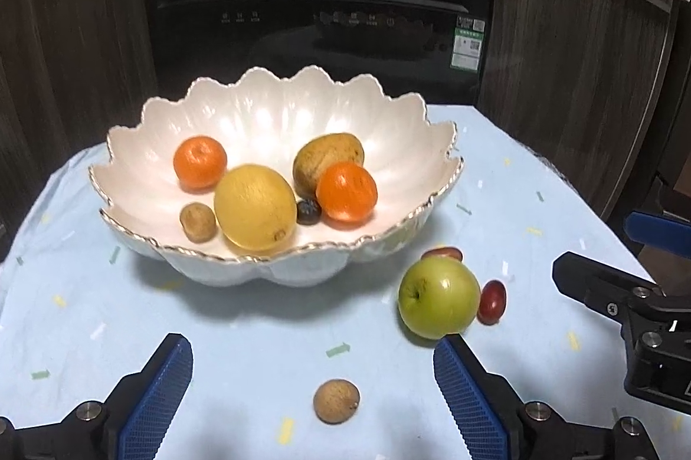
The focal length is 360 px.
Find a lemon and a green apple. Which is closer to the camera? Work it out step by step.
Lemon: pixel (254, 207), depth ~ 21.9 cm
Green apple: pixel (438, 298), depth ~ 18.3 cm
Comparison: 18.3 < 21.9
Answer: green apple
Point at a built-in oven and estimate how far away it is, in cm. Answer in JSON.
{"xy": [317, 29], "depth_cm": 49.7}
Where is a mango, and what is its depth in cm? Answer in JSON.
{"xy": [326, 156], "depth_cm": 28.5}
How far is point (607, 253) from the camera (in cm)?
24.5
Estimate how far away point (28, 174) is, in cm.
43.1
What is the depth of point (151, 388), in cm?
8.1
